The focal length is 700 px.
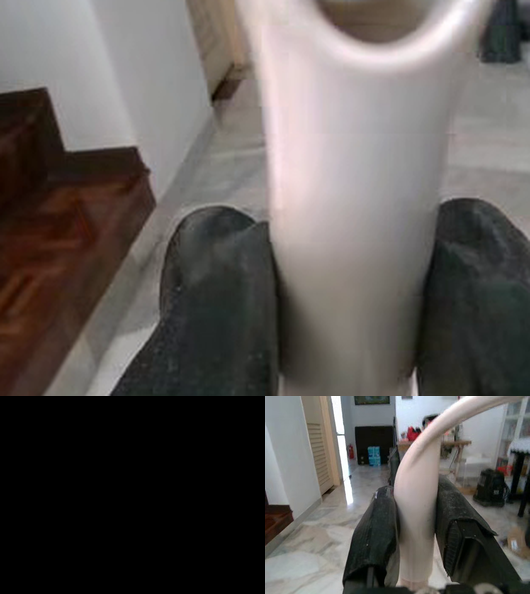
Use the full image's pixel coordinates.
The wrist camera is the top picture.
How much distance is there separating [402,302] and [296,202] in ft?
0.063

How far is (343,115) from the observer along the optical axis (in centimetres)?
6.7

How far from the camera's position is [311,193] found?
7.4 cm

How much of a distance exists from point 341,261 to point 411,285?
11 mm

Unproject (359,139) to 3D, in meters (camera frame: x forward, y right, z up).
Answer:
(0.068, 0.009, 0.006)

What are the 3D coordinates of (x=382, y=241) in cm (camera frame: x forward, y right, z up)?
(7.6, 1.3, -0.5)

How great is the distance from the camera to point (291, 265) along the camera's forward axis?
81mm

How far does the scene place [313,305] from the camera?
0.270ft

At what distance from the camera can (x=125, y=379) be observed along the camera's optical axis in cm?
6.9

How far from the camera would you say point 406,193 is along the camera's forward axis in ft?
0.241

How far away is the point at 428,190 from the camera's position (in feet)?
0.249

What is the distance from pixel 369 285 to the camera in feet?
0.260
